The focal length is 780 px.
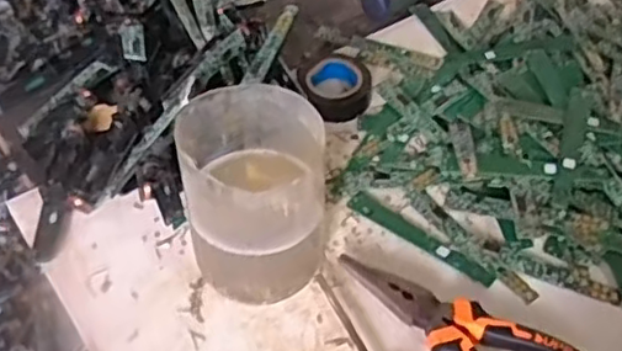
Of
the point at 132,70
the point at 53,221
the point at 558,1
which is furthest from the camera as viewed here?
the point at 558,1

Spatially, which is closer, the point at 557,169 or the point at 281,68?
the point at 557,169

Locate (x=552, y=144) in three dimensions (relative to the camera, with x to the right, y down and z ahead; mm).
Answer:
(154, -20, 492)

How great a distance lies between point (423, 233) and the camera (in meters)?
0.472

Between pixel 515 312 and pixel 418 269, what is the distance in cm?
5.9

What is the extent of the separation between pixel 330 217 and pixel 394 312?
3.09 inches

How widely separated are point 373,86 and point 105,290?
23.2 cm

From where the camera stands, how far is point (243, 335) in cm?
42.5

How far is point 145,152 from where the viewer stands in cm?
45.8

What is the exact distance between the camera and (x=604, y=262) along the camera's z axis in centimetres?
45.2

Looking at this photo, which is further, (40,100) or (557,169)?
(40,100)

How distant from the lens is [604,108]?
504mm

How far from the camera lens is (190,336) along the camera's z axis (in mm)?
422

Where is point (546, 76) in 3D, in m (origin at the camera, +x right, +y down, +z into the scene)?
(0.162, -0.068, 0.530)

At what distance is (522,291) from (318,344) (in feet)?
0.403

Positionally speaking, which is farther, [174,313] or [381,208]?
[381,208]

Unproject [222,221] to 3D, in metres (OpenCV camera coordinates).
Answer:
(-0.043, 0.022, 0.377)

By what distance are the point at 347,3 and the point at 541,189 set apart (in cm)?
24.7

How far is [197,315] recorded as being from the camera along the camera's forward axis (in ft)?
1.414

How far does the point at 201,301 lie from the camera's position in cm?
43.7

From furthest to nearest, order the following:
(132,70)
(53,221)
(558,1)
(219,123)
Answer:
(558,1)
(132,70)
(53,221)
(219,123)

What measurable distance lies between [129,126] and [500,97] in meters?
0.245

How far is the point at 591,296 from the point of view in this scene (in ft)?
1.459
